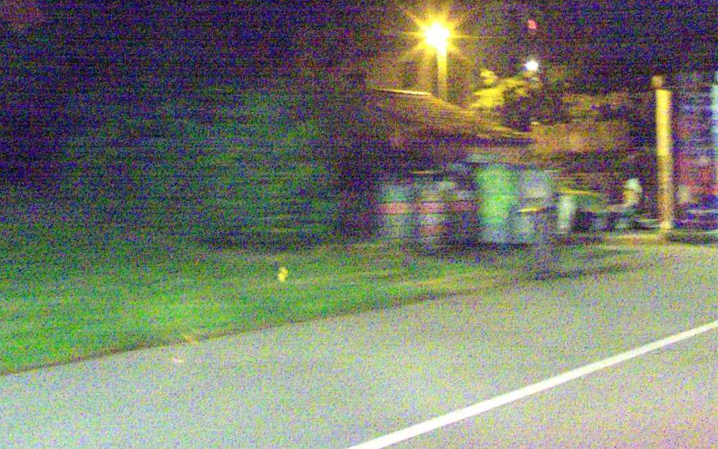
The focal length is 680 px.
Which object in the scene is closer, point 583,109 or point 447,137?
point 447,137

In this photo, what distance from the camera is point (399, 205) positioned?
14.1 m

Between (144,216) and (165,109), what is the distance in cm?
196

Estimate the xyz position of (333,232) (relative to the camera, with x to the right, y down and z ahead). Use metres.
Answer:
(-0.52, 0.14, 13.49)

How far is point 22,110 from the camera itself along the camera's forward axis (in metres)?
11.7

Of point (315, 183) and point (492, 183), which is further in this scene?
point (492, 183)

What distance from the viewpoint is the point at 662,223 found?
21.8m

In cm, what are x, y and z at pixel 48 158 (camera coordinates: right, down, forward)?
(-645, -130, 1356)

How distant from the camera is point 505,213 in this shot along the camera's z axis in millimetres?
15784

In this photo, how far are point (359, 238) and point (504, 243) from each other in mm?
4472

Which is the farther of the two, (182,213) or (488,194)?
(488,194)

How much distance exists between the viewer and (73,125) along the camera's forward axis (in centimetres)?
1335

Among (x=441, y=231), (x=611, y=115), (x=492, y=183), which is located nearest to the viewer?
(x=441, y=231)

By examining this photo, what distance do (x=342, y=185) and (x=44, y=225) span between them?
595cm

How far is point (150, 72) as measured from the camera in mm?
12313

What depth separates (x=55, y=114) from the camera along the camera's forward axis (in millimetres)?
14076

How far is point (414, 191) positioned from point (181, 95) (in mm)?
5207

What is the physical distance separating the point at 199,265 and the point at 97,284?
7.25ft

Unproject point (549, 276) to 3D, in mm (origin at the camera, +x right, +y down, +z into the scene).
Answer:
(2934, 750, 10802)

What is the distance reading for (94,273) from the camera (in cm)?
974

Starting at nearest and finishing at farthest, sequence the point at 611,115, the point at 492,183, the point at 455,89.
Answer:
the point at 492,183, the point at 611,115, the point at 455,89

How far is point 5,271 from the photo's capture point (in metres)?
9.33

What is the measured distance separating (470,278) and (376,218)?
4052 millimetres
